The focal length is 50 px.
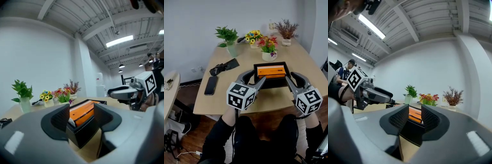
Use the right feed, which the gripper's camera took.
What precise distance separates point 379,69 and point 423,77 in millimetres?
2845

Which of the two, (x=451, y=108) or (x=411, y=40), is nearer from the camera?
(x=451, y=108)

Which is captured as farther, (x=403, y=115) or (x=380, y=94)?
(x=380, y=94)

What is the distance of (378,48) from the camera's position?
2.216 m

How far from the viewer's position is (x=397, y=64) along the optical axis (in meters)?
1.796

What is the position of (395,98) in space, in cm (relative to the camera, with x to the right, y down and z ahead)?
(-48.9, 55.4, 154.9)

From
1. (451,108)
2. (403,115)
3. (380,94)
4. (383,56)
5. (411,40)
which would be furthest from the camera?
(383,56)

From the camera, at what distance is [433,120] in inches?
2.43

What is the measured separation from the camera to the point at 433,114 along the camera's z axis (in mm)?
65

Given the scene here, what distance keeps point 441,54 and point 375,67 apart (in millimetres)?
4245

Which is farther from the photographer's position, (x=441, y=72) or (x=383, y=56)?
(x=383, y=56)

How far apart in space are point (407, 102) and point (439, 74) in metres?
0.860

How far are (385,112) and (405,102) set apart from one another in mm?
599

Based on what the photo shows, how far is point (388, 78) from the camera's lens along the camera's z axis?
1974 millimetres

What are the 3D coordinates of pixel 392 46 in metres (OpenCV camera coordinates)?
(-0.945, -1.780, 2.092)

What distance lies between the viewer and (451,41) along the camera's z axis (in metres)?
0.849

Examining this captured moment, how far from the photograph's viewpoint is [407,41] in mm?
1680

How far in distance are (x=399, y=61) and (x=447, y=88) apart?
1.800 m

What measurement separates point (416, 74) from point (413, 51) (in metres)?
0.892

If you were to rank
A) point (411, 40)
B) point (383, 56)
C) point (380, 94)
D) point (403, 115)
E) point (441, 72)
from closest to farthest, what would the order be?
point (403, 115), point (380, 94), point (441, 72), point (411, 40), point (383, 56)

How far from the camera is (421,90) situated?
3.655 feet

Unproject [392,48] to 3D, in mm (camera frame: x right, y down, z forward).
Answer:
(-946, -1739, 2230)

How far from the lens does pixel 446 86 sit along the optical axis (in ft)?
2.609
